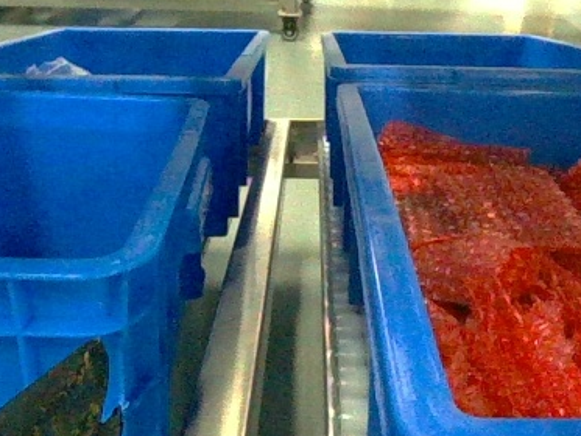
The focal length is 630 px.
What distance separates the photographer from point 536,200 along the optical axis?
1.596 feet

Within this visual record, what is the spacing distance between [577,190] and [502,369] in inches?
11.44

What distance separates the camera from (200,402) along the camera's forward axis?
39.6 centimetres

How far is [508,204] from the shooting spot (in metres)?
0.483

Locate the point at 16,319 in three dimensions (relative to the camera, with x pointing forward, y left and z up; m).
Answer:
(0.244, 0.107, -0.040)

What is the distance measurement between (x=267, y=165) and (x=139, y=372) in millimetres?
588

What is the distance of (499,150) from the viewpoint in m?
0.568

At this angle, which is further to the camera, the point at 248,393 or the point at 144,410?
the point at 248,393

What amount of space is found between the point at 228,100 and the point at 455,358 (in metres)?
0.380

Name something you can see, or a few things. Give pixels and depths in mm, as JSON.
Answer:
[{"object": "crate", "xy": [418, 374], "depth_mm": 179}]

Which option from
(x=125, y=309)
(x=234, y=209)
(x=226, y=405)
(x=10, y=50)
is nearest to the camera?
(x=125, y=309)

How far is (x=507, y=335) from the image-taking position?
31.3cm

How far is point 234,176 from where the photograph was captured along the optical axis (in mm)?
660

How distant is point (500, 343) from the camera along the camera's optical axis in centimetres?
30.9

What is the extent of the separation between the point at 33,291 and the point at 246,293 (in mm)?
299

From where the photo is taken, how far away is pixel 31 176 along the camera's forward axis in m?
0.553

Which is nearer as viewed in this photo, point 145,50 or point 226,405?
point 226,405

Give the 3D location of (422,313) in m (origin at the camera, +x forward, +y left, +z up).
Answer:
(0.209, -0.044, -0.032)
